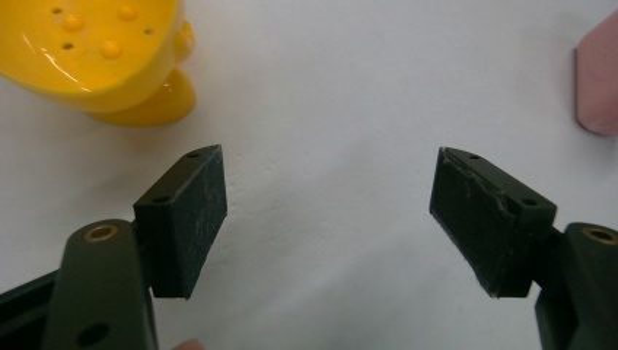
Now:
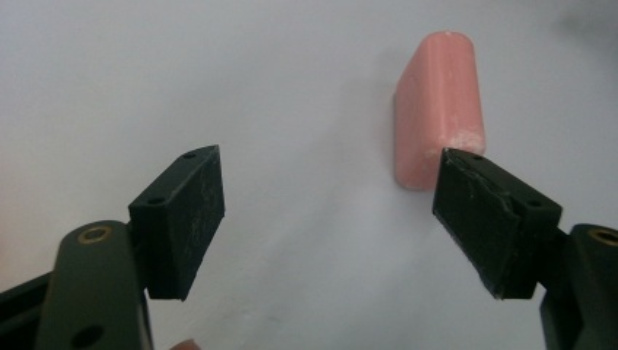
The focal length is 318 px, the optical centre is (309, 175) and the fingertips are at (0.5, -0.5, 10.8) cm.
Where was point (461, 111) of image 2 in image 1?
out of view
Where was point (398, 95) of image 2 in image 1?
[581, 50]
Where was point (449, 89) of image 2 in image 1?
out of view
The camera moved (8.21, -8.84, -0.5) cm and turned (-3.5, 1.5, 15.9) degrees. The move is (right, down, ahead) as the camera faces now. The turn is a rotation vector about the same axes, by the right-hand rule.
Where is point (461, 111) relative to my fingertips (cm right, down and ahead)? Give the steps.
In image 1: out of view, so can't triangulate
Depth ≈ 15.1 cm
Right of the camera = (x - centre x) × depth / focal length = (461 - 309) × 15.1 / 318 = 7.2 cm
Down from the camera = (y - centre y) × depth / focal length = (111 - 175) × 15.1 / 318 = -3.0 cm
From the fingertips = (right, down, depth) - fingertips = (7.2, -3.0, 15.1) - (0.5, -0.5, 10.8) = (6.7, -2.5, 4.3) cm
Between the fingers? no
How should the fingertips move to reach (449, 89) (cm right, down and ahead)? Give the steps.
In image 1: out of view, so can't triangulate
Depth ≈ 15.7 cm
Right of the camera = (x - centre x) × depth / focal length = (449 - 309) × 15.7 / 318 = 6.9 cm
Down from the camera = (y - centre y) × depth / focal length = (89 - 175) × 15.7 / 318 = -4.2 cm
From the fingertips = (right, down, depth) - fingertips = (6.9, -4.2, 15.7) - (0.5, -0.5, 10.8) = (6.4, -3.7, 4.9) cm
Between the fingers? no
